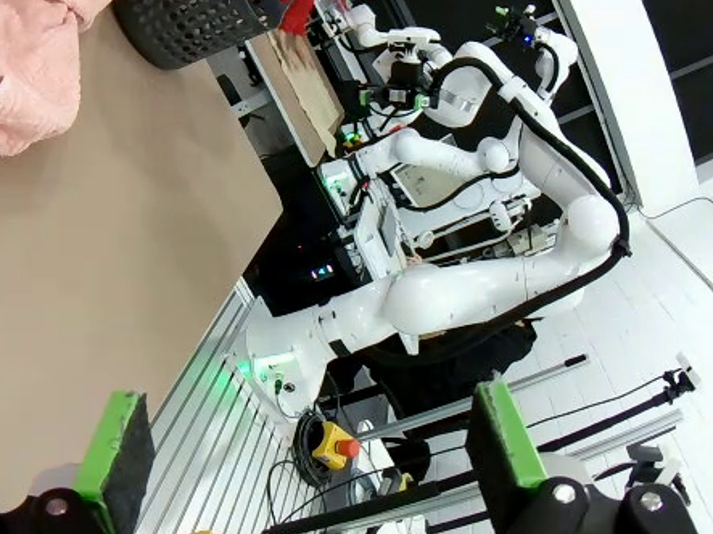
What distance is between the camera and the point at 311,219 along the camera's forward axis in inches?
82.47

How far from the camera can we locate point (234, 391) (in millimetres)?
1007

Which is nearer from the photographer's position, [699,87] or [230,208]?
[230,208]

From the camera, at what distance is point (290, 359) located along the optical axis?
1070mm

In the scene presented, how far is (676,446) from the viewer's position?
2629 millimetres

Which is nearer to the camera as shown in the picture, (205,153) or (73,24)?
(73,24)

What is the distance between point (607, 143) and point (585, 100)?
17.13 inches

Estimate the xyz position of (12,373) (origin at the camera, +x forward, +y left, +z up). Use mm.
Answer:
(413, 278, -91)

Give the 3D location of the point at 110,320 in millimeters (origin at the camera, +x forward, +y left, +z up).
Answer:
(560, 251, -57)

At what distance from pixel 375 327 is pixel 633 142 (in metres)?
4.13

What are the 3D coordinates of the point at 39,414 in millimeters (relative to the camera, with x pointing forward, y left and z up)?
(426, 261, -126)

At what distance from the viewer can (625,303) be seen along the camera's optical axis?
3886 millimetres

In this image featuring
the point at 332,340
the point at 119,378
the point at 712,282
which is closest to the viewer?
the point at 119,378

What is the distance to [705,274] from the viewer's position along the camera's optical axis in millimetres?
3590

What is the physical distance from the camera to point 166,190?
0.77 meters

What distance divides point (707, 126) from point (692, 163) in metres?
0.37

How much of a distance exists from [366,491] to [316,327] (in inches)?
17.42

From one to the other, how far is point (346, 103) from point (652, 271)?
260.3 centimetres

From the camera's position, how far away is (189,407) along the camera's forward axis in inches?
34.11

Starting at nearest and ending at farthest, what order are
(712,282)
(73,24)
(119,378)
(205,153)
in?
(119,378) < (73,24) < (205,153) < (712,282)

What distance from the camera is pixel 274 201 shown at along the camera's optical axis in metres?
1.15

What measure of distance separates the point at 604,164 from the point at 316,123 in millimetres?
3589

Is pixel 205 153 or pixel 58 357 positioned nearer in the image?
pixel 58 357
